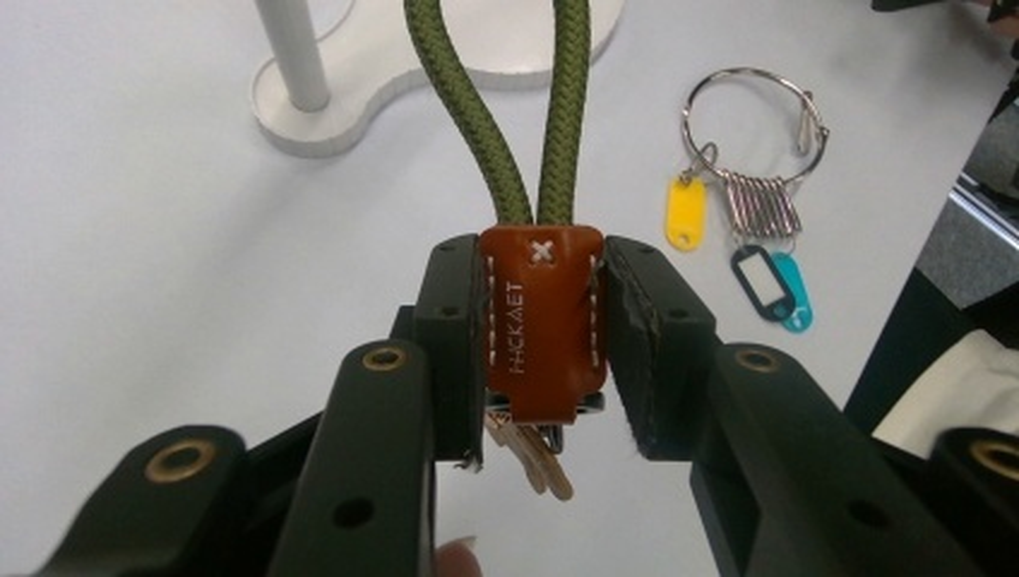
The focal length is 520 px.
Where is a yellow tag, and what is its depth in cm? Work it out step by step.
Position in the image: (688, 195)
Edges: (686, 183), (686, 251)
Size in pixels = 251 - 183 = 68 px
Physical size ~ 4.1 cm
Distance = focal length * physical size / size in pixels = 520 * 4.1 / 68 = 31.4 cm
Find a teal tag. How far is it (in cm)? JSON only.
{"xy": [796, 323], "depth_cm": 29.9}
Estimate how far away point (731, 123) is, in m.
0.329
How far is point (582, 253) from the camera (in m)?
0.095
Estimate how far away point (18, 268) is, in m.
0.234
